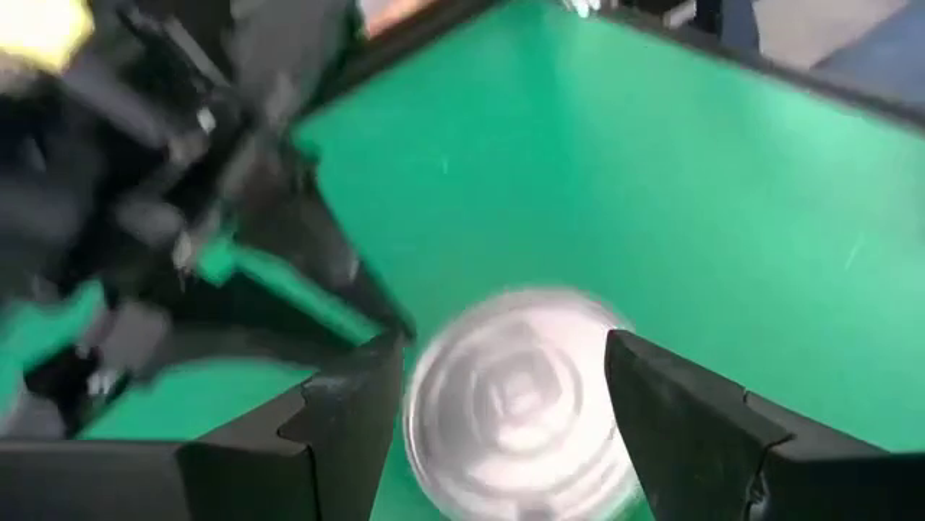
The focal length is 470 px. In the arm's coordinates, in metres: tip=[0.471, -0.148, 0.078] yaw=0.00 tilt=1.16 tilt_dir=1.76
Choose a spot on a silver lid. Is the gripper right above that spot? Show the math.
Silver lid: at (518, 456)
Where the gripper would land: (565, 436)
Offset right in the picture ~ -0.016 m
Offset up in the picture ~ -0.004 m
Picture right, in the arm's axes = (cos(yaw), sin(yaw)) = (cos(0.00), sin(0.00)) = (1.000, 0.000)
Picture up, in the arm's axes = (-sin(yaw), cos(yaw)) = (0.000, 1.000)
Move = offset right * picture right + offset up * picture up = -0.016 * (1.000, 0.000) + (-0.004) * (0.000, 1.000) = (-0.016, -0.004) m
Goal = tip + move = (0.471, -0.148) + (-0.016, -0.004) = (0.455, -0.152) m
Length of the move = sqrt((-0.016)**2 + (-0.004)**2) = 0.016 m
Lined up (within 0.02 m)? 0.016 < 0.02, so yes
